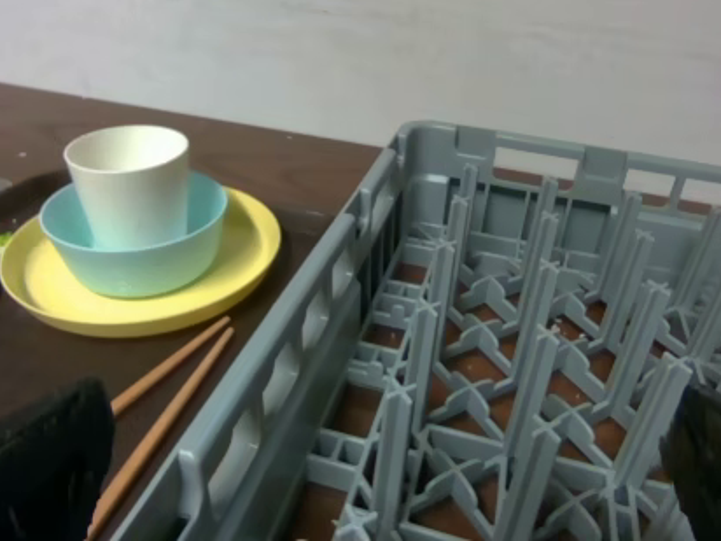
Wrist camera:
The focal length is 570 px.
Compared with the jaws, is the round yellow plate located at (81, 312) on the left or the right? The round yellow plate? left.
What about the dark brown rectangular serving tray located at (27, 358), within 100mm of the jaw tips? no
i need the depth for the round yellow plate It's about 352mm away.
